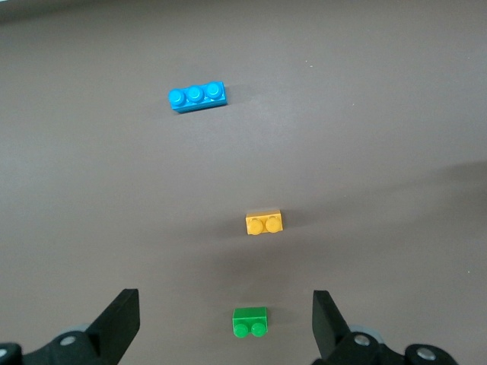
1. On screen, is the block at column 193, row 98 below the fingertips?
No
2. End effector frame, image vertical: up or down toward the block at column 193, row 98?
Up
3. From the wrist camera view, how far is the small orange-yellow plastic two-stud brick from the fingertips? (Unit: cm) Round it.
36 cm
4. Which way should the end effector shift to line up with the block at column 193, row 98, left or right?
Left
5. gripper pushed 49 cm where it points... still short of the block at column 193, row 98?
No
